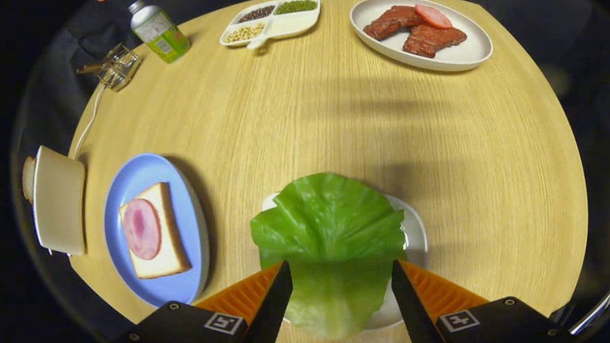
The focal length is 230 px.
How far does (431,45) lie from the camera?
20.5 cm

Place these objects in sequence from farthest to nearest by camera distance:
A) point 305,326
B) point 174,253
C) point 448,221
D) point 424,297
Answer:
1. point 174,253
2. point 448,221
3. point 305,326
4. point 424,297

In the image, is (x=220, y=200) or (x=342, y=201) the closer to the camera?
(x=342, y=201)

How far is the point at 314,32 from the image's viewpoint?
0.889 feet

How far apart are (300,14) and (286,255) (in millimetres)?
388

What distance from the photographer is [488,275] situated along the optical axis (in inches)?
5.53

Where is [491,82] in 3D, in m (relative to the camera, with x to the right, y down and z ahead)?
(0.224, -0.131, 0.187)

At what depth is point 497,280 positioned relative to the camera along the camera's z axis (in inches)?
5.32

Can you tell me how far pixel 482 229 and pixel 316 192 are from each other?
0.162m

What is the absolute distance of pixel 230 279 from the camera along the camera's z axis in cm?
20.1

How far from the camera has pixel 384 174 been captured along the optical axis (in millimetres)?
196

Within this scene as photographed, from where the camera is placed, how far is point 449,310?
66mm

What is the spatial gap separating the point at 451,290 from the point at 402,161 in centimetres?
14.1

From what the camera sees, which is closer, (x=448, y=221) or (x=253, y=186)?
(x=448, y=221)

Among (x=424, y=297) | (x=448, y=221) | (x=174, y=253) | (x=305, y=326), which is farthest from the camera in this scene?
(x=174, y=253)

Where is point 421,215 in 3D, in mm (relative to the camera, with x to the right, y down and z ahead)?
(102, 45, 178)

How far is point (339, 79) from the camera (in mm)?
234

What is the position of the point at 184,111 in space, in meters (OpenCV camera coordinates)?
(-0.175, -0.096, 0.280)

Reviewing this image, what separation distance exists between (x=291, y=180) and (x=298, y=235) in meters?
0.068

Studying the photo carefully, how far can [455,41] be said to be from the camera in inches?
8.09

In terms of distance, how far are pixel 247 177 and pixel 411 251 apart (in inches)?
6.89

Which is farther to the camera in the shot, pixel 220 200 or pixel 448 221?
pixel 220 200

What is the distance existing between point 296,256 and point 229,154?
0.145 m
